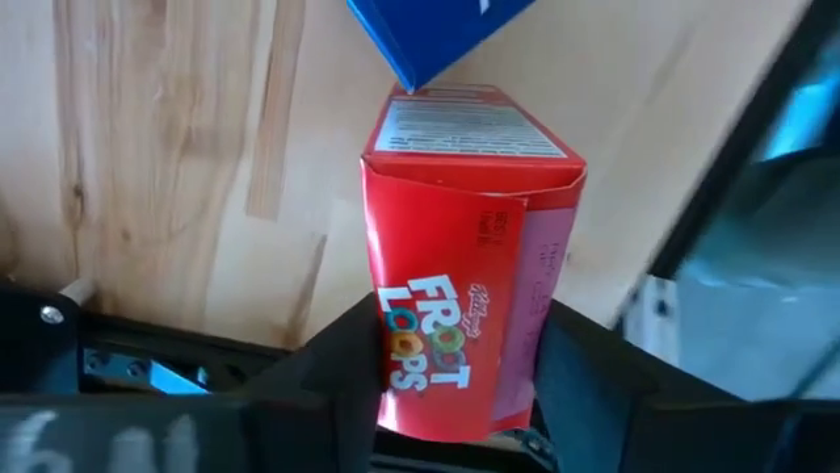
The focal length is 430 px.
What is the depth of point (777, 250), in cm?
44.3
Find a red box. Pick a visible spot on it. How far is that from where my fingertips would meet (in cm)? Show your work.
Where the fingertips would meet: pixel (462, 314), depth ≈ 11.0 cm
Red box: pixel (474, 178), depth ≈ 7.3 cm
Forward = object depth − fingertip depth = 7.3 − 11.0 = -3.7 cm
Right of the fingertips ≈ -0.1 cm
Down from the fingertips ≈ -3.0 cm
Total distance = √(forward² + right² + down²) = √((-3.7)² + (-0.1)² + (-3.0)²) = 4.8 cm
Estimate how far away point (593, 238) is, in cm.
24.4
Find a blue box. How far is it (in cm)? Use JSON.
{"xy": [424, 32], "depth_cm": 9.4}
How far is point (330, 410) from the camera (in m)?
0.06
